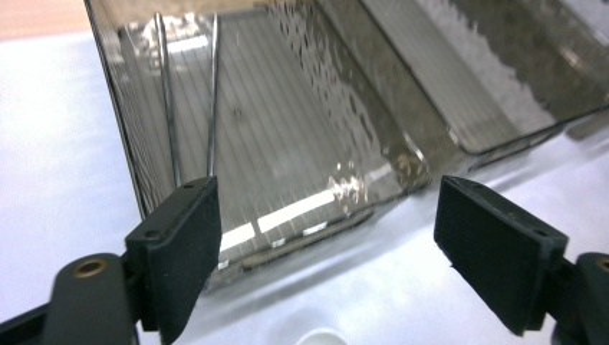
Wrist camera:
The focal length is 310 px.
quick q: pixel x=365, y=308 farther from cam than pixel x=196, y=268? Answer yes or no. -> Yes
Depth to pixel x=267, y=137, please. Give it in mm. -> Roughly 262 mm.
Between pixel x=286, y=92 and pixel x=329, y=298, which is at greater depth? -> Looks like pixel x=286, y=92.
